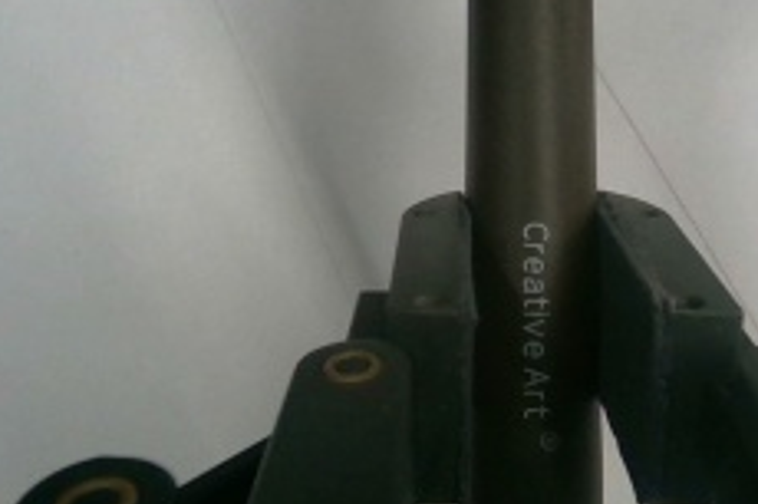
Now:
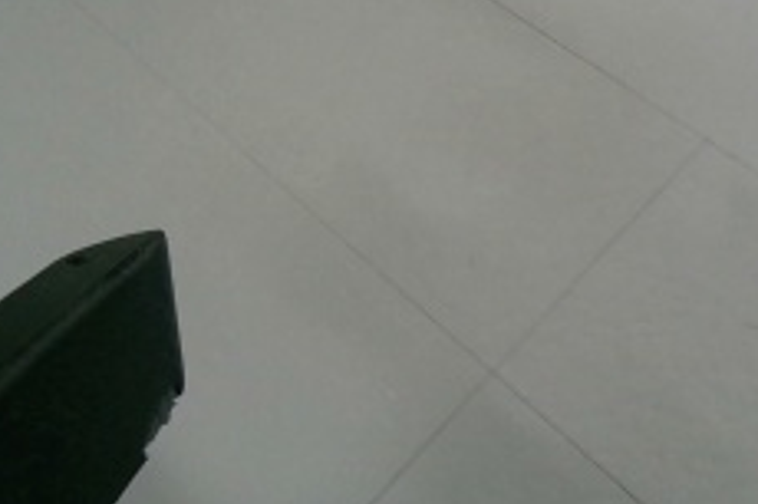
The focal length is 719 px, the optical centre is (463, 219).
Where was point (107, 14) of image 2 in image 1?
[281, 110]
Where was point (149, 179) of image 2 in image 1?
[268, 372]
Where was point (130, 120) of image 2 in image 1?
[267, 276]
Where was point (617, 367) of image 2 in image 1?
out of view
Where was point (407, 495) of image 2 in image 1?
out of view
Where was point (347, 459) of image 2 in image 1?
out of view
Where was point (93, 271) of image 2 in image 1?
on the gripper
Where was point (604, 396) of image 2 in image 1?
out of view
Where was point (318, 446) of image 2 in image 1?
out of view
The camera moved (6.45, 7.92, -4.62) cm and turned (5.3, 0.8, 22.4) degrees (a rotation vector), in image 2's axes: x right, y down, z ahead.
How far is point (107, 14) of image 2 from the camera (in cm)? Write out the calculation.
Same point in image 1: (281, 110)
Lens distortion: small
Corrected for the turn = (281, 110) rotated by (-5.3, -0.8, -22.4) degrees = (256, 254)
Shift in y = 254 - 14 = 240 px
Pixels from centre = 254 - 219 = 35 px
Depth = (focal length · move down - pixels from centre · move ahead) / shift = (719 · 7.92 - 35 · (-4.62)) / 240 = (5694.48 - (-161.7)) / 240 = 5856.18 / 240 = 24.4 cm
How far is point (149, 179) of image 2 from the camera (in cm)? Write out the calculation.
Same point in image 1: (268, 372)
Lens distortion: small
Corrected for the turn = (268, 372) rotated by (-5.3, -0.8, -22.4) degrees = (340, 510)
Shift in y = 510 - 179 = 331 px
Pixels from centre = 510 - 219 = 291 px
Depth = (focal length · move down - pixels from centre · move ahead) / shift = (719 · 7.92 - 291 · (-4.62)) / 331 = (5694.48 - (-1344.42)) / 331 = 7038.9 / 331 = 21.3 cm
